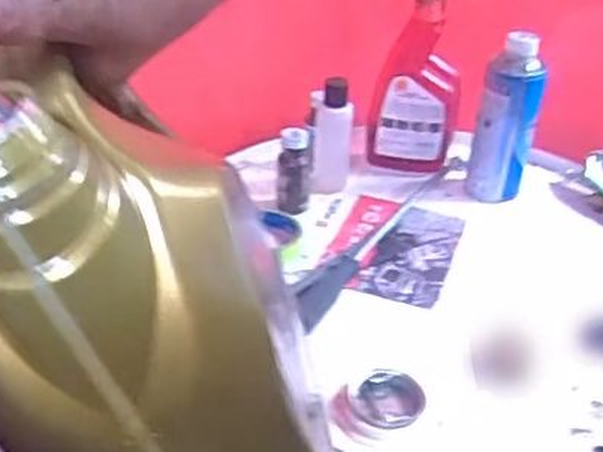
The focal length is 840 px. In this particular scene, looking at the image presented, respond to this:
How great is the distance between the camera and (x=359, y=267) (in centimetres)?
82.2

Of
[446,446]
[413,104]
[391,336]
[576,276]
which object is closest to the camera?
[446,446]

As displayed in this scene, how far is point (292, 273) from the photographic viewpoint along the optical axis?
0.831 metres

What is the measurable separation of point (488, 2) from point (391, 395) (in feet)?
2.552

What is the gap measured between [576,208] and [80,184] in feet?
2.598

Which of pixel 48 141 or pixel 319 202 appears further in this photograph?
pixel 319 202

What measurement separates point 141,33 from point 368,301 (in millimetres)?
509

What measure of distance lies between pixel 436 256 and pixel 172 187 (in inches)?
22.83

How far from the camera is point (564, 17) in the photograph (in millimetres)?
1368

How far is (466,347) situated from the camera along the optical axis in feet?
2.455

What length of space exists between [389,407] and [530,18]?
863 mm

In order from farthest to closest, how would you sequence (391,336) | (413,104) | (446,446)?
(413,104) → (391,336) → (446,446)

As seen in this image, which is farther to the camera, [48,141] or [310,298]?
[310,298]

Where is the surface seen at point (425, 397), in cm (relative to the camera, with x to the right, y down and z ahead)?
(10.1, 14.0, 68.0)

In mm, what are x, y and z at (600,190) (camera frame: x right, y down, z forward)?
(355, -42, 983)

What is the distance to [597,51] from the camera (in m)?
1.452

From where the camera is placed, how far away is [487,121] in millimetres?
926

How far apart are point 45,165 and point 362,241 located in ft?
2.005

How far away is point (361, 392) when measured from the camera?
0.680 metres

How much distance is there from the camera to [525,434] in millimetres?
657

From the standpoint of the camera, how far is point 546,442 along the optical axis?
25.71 inches

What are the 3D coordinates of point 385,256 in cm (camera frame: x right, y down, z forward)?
(8.5, 3.1, 84.9)
